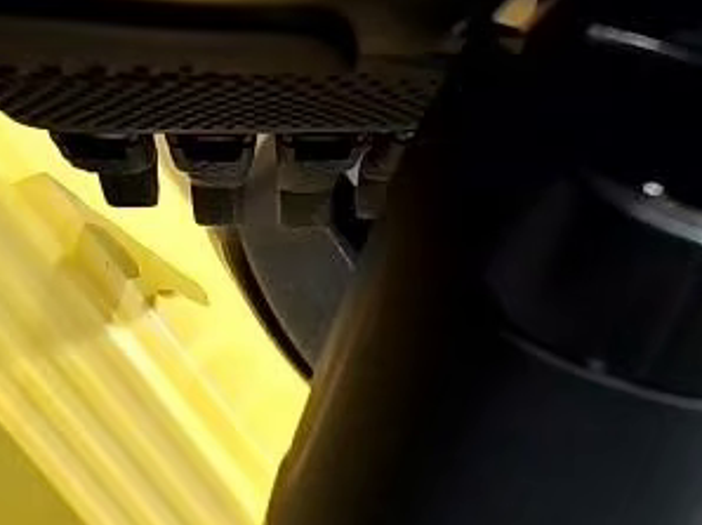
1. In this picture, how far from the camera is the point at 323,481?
It's about 82 mm away.
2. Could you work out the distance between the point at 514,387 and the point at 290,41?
Approximately 38 mm.
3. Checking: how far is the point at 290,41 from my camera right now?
68 mm, roughly.
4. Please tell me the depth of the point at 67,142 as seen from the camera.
Approximately 120 mm.
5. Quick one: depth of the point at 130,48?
69 mm from the camera.
